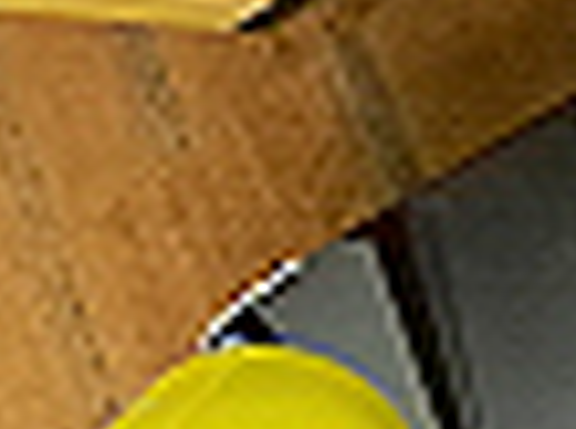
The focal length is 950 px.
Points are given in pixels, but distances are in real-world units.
A straight line from point x=329, y=36 to point x=507, y=381 would be 508 mm long.
Relative to the camera, point x=329, y=36 sits at a depth of 1055 mm.
A string stretched from point x=403, y=298 to point x=403, y=350 would measure 41 mm.
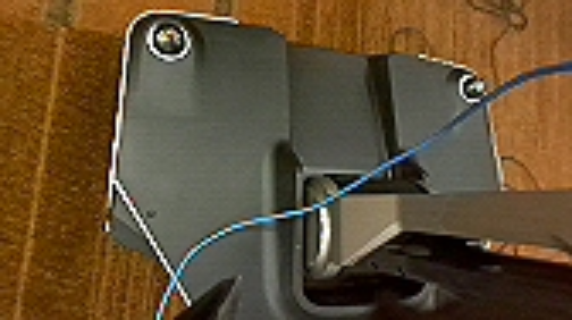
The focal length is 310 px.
A straight line from point x=246, y=32 to point x=396, y=250 would be 364 mm long.
Relative to the camera, point x=532, y=42 sits at a depth of 1110 mm.
A string stretched from point x=236, y=134 to point x=454, y=270 would measure 297 mm.
